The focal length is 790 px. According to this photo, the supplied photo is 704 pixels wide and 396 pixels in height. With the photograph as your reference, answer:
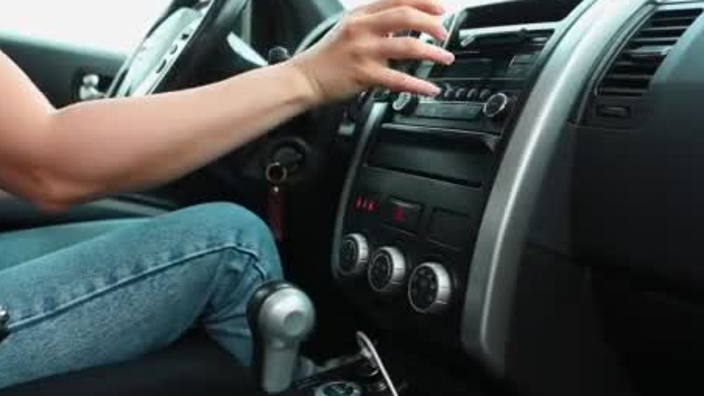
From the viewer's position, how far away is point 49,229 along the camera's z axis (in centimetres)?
119

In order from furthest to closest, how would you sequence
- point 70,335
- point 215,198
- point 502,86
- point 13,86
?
point 215,198
point 502,86
point 70,335
point 13,86

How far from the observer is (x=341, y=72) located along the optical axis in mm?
714

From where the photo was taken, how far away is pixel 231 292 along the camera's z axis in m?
0.81

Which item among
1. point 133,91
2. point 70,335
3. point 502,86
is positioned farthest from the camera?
point 133,91

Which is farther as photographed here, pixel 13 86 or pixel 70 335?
pixel 70 335

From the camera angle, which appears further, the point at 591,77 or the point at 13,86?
the point at 591,77

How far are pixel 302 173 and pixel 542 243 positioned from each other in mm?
421

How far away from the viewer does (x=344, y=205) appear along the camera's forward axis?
1.04 m

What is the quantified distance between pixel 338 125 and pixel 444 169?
0.89 ft

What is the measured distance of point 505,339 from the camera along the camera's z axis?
2.66ft

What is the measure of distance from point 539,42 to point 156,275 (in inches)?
18.4

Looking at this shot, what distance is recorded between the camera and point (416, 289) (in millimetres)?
856

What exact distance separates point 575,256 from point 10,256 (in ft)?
2.32

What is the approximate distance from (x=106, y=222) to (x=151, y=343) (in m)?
0.57

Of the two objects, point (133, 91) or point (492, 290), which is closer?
point (492, 290)

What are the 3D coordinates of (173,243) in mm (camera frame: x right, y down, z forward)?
(-173, 44, 763)

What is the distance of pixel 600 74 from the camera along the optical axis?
0.79 meters

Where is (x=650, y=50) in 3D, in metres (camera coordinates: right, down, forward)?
(0.29, -0.14, 0.78)

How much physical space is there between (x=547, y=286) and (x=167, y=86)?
1.67 feet

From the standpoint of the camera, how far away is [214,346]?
833 millimetres

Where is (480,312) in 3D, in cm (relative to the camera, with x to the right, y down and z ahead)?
(13, 11, 79)

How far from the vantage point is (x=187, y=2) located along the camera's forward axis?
4.19 ft
